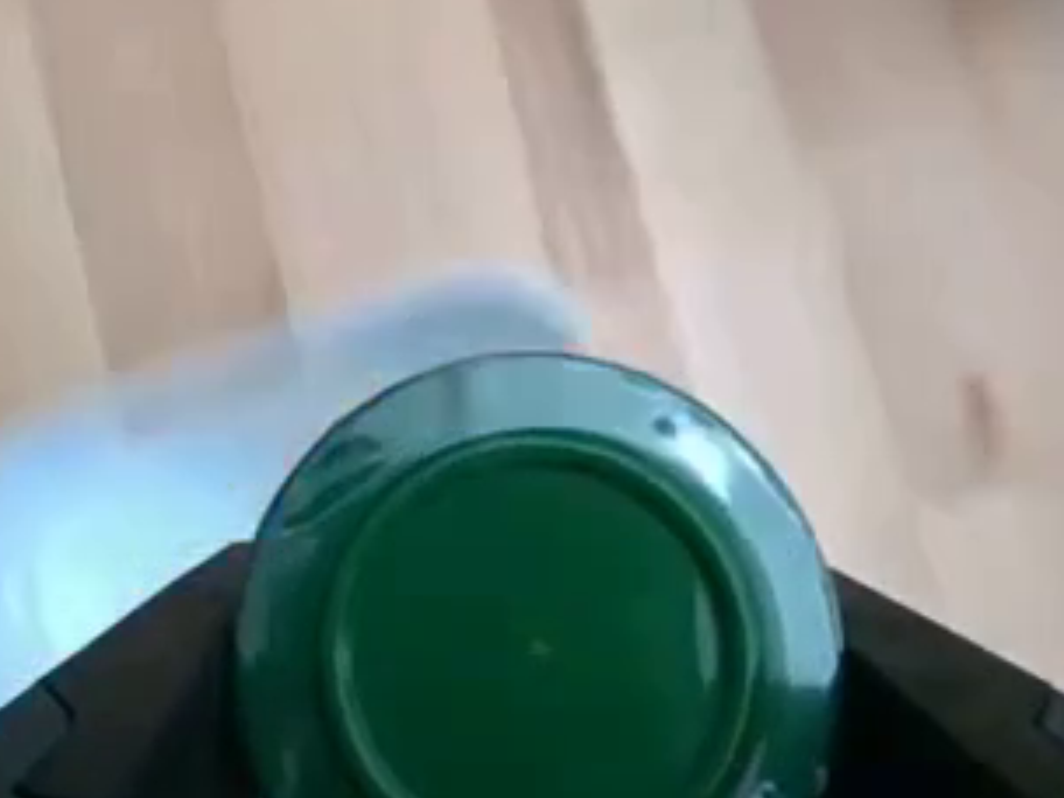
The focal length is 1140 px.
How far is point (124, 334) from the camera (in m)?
0.281
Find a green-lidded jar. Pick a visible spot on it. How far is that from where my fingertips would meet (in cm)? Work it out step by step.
Where the fingertips would meet: pixel (511, 584), depth ≈ 10.9 cm
Green-lidded jar: pixel (540, 614), depth ≈ 7.8 cm
Ahead = object depth − fingertip depth = 7.8 − 10.9 = -3.1 cm
Right of the fingertips ≈ -0.1 cm
Down from the fingertips ≈ -0.3 cm
Distance = √(ahead² + right² + down²) = √((-3.1)² + (-0.1)² + (-0.3)²) = 3.1 cm
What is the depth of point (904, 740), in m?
0.075
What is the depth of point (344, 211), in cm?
28.7
